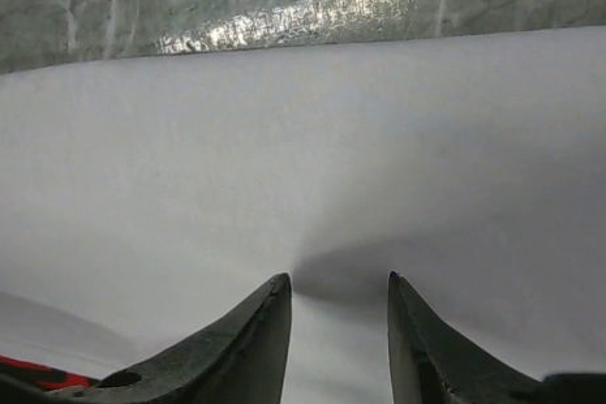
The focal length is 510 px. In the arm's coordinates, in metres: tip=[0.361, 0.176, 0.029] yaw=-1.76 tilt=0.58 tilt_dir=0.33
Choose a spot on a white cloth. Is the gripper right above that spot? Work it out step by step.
White cloth: at (558, 181)
Where the gripper would land: (352, 268)
Gap right in the picture ≈ 0.057 m
Gap up in the picture ≈ 0.033 m
Picture right, in the arm's axes = (cos(yaw), sin(yaw)) = (cos(-1.76), sin(-1.76)) = (-0.188, -0.982)
Picture up, in the arm's axes = (-sin(yaw), cos(yaw)) = (0.982, -0.188)
Move = gap right * picture right + gap up * picture up = 0.057 * (-0.188, -0.982) + 0.033 * (0.982, -0.188) = (0.022, -0.062) m
New position = tip + move = (0.361, 0.176) + (0.022, -0.062) = (0.383, 0.114) m
Distance to move = sqrt(0.022^2 + (-0.062)^2) = 0.066 m
Lined up (within 0.02 m)? 0.066 >= 0.02, so no
